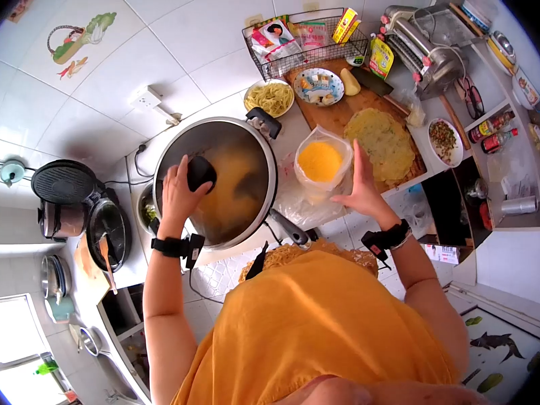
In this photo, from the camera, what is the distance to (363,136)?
62.0 centimetres

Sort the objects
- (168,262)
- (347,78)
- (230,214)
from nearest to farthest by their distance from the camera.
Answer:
(168,262) < (230,214) < (347,78)

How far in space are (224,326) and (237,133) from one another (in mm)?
596

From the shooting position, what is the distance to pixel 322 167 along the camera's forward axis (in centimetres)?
51.3

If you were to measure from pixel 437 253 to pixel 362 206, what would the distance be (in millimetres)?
1216

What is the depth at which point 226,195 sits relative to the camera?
546 millimetres

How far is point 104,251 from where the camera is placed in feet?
2.272

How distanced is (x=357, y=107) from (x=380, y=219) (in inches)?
18.70

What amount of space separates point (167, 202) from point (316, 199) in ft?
1.363

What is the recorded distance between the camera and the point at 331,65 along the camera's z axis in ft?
2.215

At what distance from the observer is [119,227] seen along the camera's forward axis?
72.6 cm

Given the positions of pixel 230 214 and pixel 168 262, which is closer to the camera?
pixel 168 262

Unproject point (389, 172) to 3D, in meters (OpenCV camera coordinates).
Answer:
(0.402, -0.102, 0.610)

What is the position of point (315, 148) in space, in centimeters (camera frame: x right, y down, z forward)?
(11.6, -13.6, 50.7)

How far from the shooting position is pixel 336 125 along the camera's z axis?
665 millimetres

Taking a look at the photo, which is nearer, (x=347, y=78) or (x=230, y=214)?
(x=230, y=214)

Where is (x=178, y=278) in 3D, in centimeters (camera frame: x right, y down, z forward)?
(-17.5, 14.4, 35.0)

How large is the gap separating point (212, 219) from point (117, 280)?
69.6 cm

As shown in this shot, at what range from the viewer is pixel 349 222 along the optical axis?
1322 millimetres

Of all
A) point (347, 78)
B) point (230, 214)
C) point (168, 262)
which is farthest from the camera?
point (347, 78)

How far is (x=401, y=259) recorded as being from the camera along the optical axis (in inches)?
13.61

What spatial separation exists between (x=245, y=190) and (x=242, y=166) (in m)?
0.077
